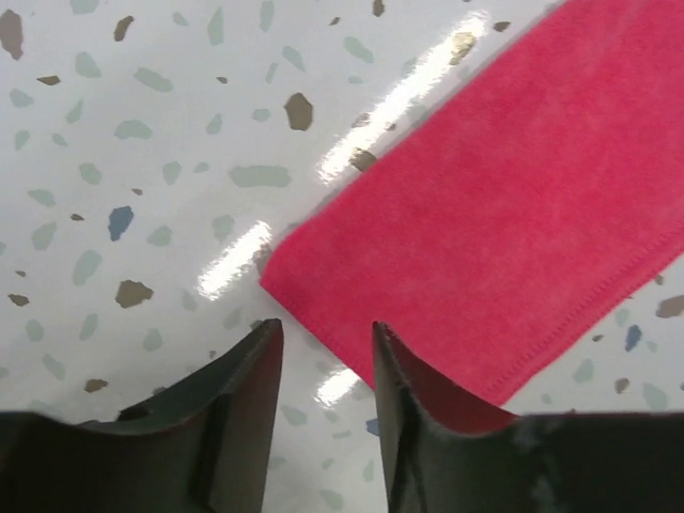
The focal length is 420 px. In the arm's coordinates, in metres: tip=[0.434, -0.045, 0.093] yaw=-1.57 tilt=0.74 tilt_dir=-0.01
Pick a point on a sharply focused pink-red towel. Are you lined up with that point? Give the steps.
Sharply focused pink-red towel: at (524, 213)
Going straight down, the gripper lands at: (330, 290)
Error right in the image ≈ 0.105 m
Error up in the image ≈ 0.043 m
Image right, in the arm's axes = (cos(yaw), sin(yaw)) = (cos(-1.57), sin(-1.57)) = (0.001, -1.000)
Image up, in the arm's axes = (-sin(yaw), cos(yaw)) = (1.000, 0.001)
Move = error right × image right + error up × image up = 0.105 × (0.001, -1.000) + 0.043 × (1.000, 0.001) = (0.043, -0.105) m
Target = tip + move = (0.434, -0.045) + (0.043, -0.105) = (0.477, -0.150) m
Distance to move = √(0.043² + (-0.105)²) = 0.113 m
Lined up (within 0.02 m)? 0.113 ≥ 0.02, so no
